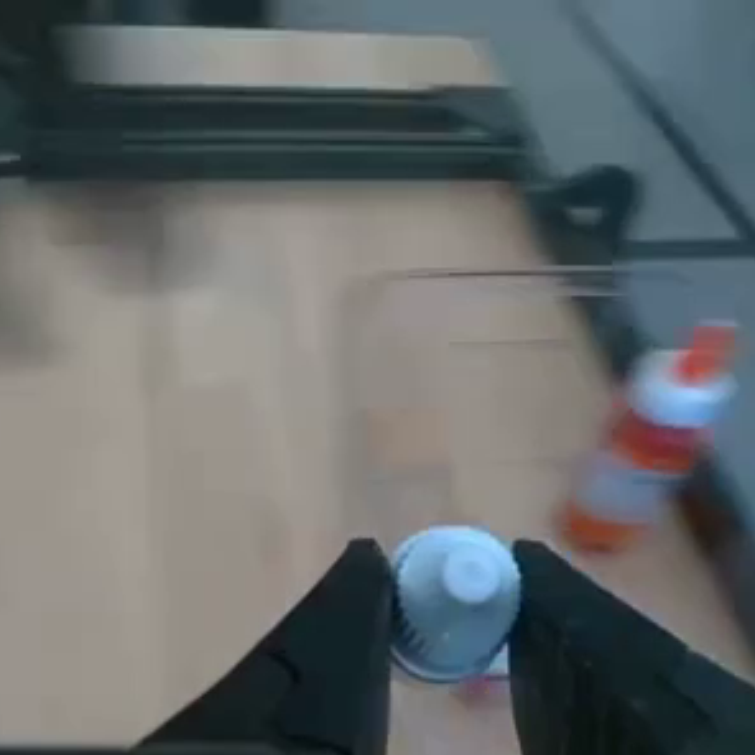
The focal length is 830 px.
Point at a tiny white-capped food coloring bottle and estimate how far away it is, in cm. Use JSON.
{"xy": [450, 605], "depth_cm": 9.5}
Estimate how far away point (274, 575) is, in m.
0.33
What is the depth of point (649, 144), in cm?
218.7
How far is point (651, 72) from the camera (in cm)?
245.6
